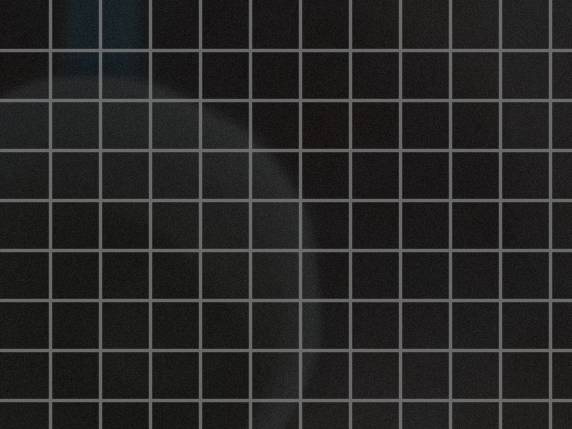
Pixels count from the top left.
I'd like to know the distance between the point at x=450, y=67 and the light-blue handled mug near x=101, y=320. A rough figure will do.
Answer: Estimated: 13 cm.
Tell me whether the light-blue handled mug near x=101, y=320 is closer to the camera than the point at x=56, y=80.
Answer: no
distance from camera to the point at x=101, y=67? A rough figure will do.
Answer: Close to 21 cm.
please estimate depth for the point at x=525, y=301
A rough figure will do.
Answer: I'd estimate 31 cm.
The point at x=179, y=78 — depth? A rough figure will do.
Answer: Looks like 32 cm.
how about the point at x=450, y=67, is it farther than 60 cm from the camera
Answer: no
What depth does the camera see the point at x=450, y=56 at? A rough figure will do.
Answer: Looks like 33 cm.
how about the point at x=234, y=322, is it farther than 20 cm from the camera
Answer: yes
